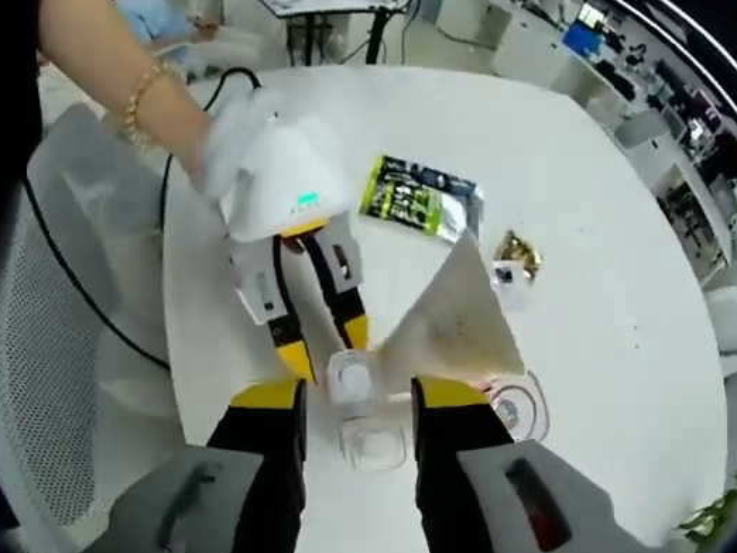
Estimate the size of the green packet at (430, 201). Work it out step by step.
Real size ≈ 15.7 cm
Endpoints: (368, 182), (482, 217)
Size in the image = √((482 − 368)² + (217 − 182)²) = 119 px
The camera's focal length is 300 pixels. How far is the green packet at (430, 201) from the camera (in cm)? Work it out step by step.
Depth = focal length × real size / size in the image = 300 × 15.7 / 119 = 39.6 cm
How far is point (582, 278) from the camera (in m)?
0.357
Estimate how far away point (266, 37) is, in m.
1.392
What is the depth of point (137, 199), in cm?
28.5
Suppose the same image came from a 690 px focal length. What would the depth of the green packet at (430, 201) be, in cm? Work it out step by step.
Depth = focal length × real size / size in the image = 690 × 15.7 / 119 = 91.0 cm
